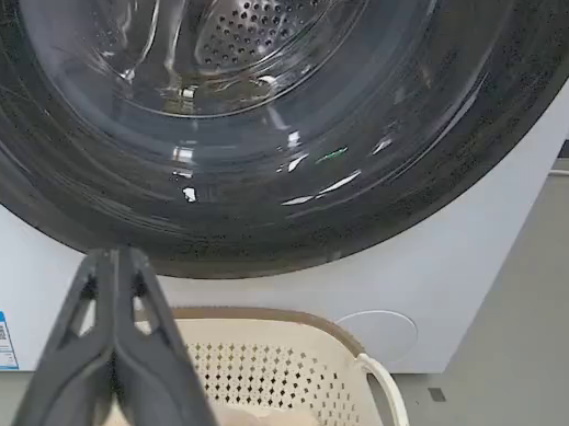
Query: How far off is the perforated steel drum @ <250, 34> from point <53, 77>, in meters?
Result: around 0.169 m
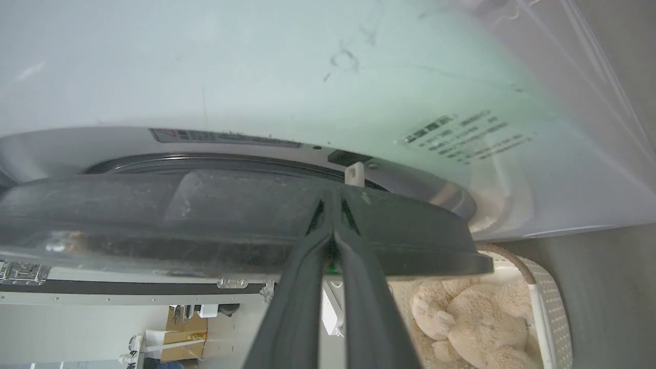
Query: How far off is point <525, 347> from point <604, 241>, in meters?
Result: around 0.205 m
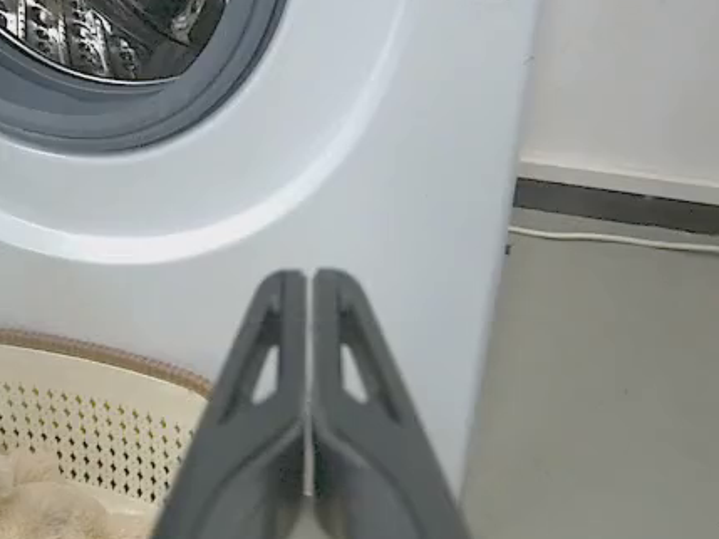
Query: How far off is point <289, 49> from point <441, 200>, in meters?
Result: around 0.122 m
